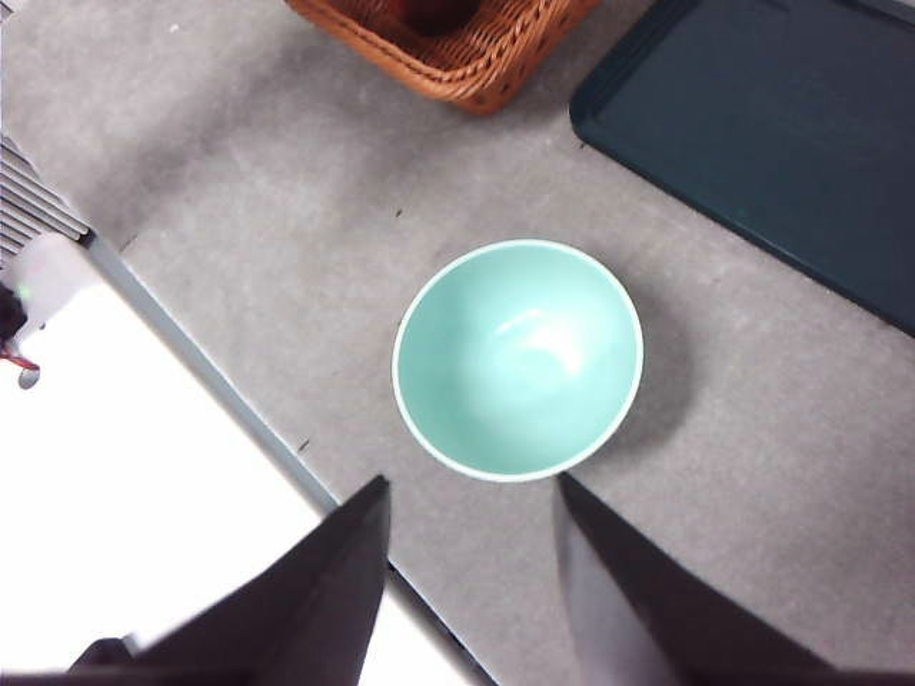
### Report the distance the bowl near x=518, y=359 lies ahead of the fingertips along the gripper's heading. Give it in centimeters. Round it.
22 cm.

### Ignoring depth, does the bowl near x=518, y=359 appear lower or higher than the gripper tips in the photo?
Higher.

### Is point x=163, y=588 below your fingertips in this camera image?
Yes.

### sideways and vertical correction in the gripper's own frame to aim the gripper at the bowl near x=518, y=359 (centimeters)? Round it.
Right: 3 cm; down: 7 cm.

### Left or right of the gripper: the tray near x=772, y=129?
Right.

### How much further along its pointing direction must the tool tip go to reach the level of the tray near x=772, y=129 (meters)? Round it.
0.27 m.

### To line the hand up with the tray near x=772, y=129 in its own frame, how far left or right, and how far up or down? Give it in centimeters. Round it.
Right: 17 cm; up: 5 cm.

